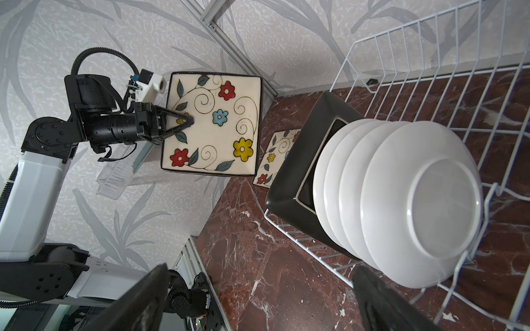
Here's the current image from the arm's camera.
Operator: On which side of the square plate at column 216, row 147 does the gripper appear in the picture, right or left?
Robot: Right.
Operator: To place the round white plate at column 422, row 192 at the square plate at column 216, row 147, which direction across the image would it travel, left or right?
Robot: Left.
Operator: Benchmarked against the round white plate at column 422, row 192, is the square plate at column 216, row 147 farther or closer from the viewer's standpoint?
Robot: Farther.
